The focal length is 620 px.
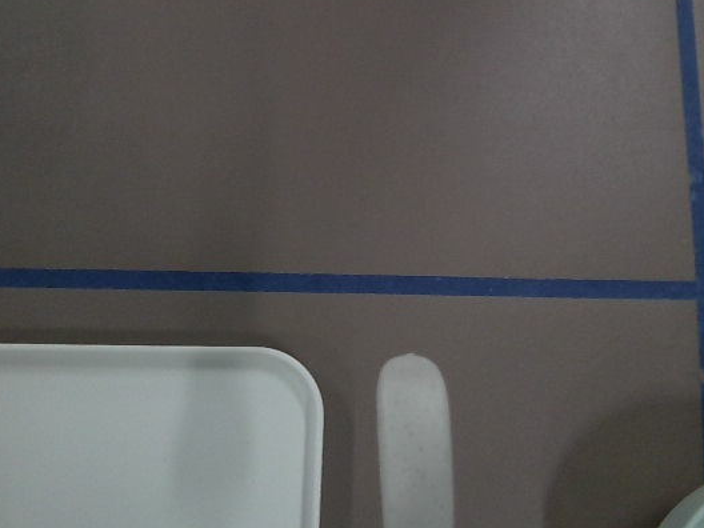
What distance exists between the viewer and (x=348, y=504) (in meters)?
0.30

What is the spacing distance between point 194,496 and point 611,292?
0.23 meters

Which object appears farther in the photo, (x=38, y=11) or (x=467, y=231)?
(x=38, y=11)

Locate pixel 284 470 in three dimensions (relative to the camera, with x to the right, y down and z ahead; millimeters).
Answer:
(-33, 101, 303)

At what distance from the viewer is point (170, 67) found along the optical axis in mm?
341

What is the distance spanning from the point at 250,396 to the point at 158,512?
69 mm

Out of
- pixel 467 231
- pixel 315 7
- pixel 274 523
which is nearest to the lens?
pixel 274 523

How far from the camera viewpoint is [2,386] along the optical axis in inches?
12.23

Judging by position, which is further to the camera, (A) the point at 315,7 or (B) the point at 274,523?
(A) the point at 315,7

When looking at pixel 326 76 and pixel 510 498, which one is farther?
pixel 326 76

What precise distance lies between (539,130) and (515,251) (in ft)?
0.23

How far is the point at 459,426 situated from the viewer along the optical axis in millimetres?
308

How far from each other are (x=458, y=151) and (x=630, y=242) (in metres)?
0.10

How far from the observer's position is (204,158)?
332 millimetres

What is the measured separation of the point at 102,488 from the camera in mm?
302

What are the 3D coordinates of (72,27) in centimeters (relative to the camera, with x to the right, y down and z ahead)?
(-15.2, -12.9, 34.5)

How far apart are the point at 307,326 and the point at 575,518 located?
0.16 m

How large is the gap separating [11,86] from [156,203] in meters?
0.10

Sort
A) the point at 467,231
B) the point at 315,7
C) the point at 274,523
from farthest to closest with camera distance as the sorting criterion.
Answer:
1. the point at 315,7
2. the point at 467,231
3. the point at 274,523

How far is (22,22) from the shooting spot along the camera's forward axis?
34.6 cm

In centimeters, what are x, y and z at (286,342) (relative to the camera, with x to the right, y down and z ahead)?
(-3.3, 4.0, 31.6)

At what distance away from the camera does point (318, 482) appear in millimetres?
292

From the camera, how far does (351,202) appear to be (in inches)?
12.90
